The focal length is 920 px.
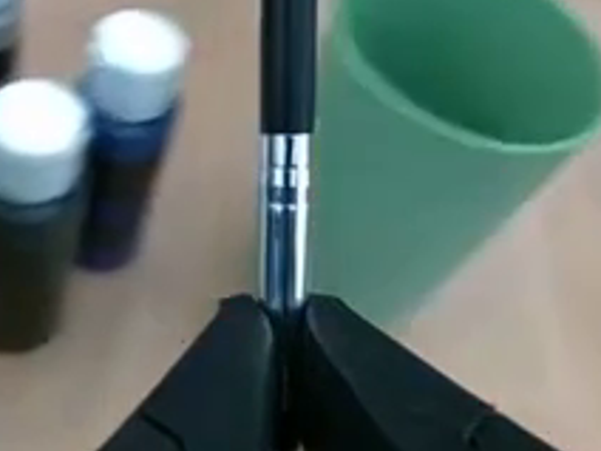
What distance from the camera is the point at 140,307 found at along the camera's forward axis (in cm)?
32.3

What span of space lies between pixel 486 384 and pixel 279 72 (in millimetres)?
265

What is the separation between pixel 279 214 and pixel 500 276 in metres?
0.29

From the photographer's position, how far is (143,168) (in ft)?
0.93

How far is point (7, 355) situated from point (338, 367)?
0.23 metres

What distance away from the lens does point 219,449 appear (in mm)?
69

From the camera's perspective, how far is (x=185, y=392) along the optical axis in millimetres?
78

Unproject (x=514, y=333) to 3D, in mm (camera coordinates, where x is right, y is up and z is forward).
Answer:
(80, -41, 368)

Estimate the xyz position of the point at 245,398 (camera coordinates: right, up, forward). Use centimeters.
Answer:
(-0.5, -1.5, 7.8)

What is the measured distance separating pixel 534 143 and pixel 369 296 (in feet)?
0.24

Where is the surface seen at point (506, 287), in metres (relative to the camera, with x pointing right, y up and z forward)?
(0.080, -0.024, 0.381)

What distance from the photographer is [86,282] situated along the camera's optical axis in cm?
32.2

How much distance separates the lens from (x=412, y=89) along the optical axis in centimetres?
32.1

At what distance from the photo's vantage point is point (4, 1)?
0.917 ft

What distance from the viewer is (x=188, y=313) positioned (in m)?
0.33

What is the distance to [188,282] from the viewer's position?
1.102 ft
